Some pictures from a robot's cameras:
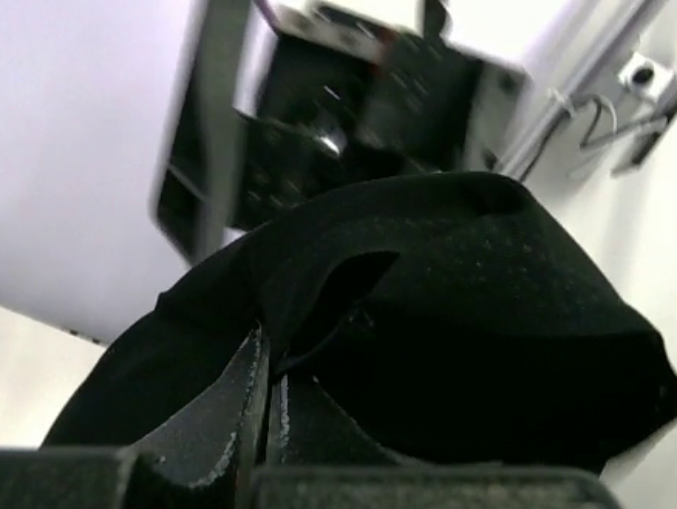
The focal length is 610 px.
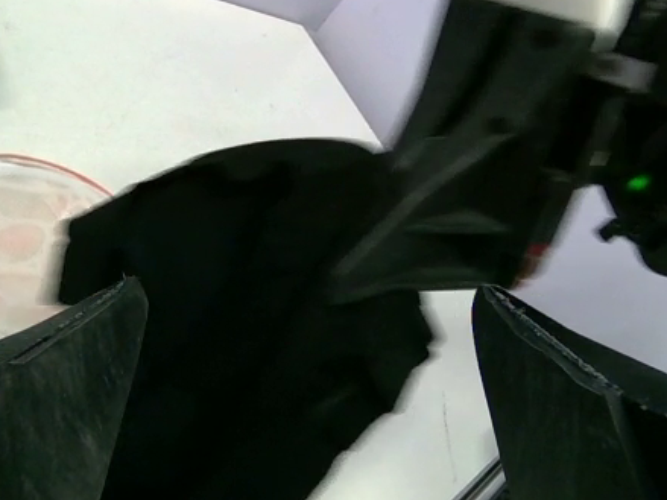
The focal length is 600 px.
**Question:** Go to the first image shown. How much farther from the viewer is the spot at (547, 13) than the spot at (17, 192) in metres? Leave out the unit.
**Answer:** 0.111

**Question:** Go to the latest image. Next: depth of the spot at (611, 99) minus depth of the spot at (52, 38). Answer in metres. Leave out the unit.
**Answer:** -0.349

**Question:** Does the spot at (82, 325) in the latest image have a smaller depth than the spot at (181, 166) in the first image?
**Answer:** Yes.

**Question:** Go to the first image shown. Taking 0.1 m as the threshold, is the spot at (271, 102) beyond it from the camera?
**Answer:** Yes.

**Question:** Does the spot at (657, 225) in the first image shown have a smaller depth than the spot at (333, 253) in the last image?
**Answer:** No.

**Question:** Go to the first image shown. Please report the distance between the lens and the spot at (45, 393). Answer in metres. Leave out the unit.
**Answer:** 0.613

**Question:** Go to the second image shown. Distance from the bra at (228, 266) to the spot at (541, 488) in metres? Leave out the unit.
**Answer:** 0.101

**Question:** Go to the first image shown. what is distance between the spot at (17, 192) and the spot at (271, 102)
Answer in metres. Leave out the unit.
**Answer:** 0.541

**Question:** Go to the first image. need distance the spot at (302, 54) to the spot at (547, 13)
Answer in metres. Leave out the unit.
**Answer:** 0.641

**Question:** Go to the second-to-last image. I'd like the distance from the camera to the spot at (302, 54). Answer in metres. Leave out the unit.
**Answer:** 0.257

